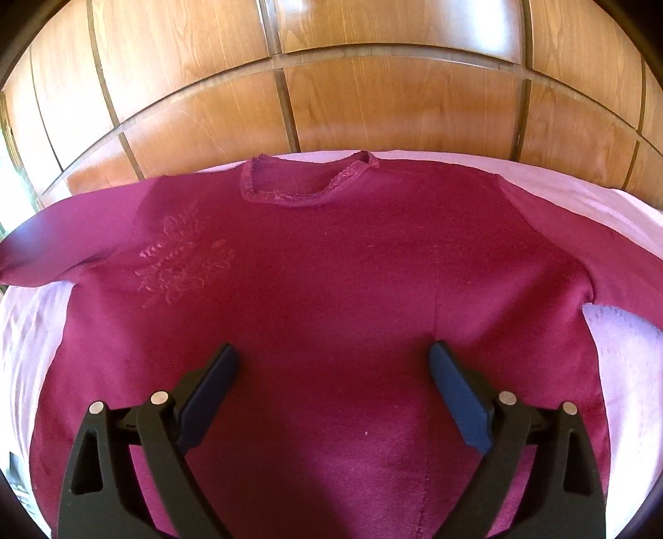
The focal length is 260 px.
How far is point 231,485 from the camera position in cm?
7.1

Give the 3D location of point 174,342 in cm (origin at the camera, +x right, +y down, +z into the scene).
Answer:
(-8.5, 3.5, 11.8)

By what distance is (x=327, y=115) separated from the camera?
0.345 metres

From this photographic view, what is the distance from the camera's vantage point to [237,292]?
136 millimetres

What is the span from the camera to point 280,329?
0.391 feet

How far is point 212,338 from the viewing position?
0.388 ft

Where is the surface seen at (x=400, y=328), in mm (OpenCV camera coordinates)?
(32, 23, 113)

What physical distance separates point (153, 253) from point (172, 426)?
0.167 m

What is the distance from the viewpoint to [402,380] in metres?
0.098

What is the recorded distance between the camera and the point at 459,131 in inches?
13.11

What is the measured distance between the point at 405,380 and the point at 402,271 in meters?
0.057

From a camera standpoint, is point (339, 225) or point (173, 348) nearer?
point (173, 348)

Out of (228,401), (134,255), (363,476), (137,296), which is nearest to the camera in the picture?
(363,476)

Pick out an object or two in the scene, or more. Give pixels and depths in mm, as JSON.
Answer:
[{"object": "maroon shirt", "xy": [331, 290], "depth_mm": 130}]

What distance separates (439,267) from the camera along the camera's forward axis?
0.428 ft

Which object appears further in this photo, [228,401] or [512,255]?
[512,255]

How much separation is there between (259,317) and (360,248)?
0.068 meters

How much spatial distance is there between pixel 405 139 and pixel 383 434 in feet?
1.348
